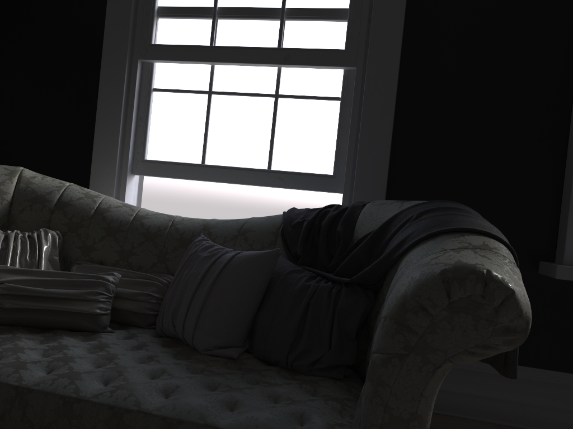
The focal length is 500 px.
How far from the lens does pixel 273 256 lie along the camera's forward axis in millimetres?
1986

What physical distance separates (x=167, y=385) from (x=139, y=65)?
88.2 inches

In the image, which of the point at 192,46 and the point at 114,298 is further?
the point at 192,46

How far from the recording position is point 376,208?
82.8 inches

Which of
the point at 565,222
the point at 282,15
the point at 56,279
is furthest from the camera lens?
the point at 282,15

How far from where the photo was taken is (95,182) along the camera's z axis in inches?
123

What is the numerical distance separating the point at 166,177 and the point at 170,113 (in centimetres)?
41

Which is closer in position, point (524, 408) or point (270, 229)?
point (270, 229)

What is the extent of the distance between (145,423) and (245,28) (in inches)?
93.1

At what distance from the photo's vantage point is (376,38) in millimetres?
2769

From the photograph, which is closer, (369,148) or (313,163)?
(369,148)

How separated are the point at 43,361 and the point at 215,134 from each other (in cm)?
179

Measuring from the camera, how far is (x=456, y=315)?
1.21 m

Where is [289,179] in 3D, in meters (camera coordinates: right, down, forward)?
(0.01, -0.27, 2.95)

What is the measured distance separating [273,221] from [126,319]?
31.9 inches

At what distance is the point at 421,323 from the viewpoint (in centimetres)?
122

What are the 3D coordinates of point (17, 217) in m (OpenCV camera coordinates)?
(-1.37, -0.04, 2.52)

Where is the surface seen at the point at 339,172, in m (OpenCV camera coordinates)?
(0.31, -0.30, 2.89)

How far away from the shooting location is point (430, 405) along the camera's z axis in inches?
48.4

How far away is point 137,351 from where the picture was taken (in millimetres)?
1853

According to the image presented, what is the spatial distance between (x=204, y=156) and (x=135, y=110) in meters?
0.54

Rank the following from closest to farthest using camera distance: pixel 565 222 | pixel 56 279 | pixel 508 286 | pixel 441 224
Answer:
pixel 508 286
pixel 441 224
pixel 56 279
pixel 565 222

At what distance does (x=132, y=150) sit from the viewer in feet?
10.4
